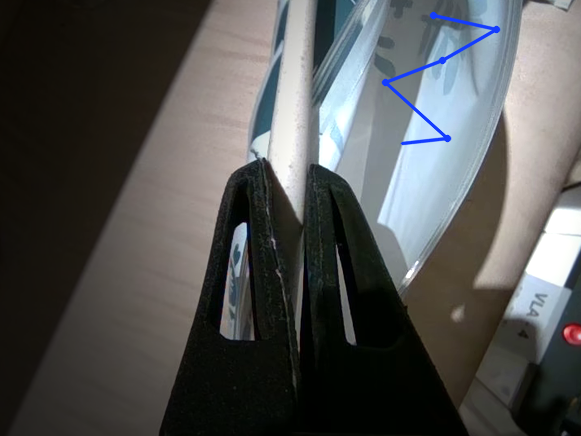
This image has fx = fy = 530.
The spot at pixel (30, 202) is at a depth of 0.32 m.
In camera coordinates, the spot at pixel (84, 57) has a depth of 0.33 m.
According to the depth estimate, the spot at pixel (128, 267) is 0.30 m from the camera.
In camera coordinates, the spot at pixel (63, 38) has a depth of 0.34 m.
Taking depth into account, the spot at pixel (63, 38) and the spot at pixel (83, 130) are 0.07 m apart.
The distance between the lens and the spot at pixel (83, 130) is 0.32 m.
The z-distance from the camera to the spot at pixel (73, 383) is 0.29 m.
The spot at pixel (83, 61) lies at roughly 0.33 m from the camera.
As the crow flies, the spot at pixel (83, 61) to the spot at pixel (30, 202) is 0.10 m.
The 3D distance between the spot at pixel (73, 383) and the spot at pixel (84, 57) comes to 0.20 m.
